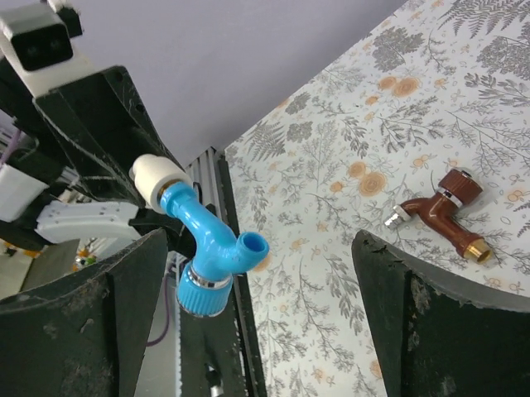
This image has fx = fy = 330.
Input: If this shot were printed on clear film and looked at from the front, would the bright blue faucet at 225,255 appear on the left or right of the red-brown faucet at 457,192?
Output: left
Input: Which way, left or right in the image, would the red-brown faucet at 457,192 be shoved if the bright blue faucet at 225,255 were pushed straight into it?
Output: right
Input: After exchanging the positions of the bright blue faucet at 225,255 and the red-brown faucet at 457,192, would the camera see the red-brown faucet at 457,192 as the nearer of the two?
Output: yes
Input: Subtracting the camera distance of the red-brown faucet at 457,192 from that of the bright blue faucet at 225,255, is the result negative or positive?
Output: negative
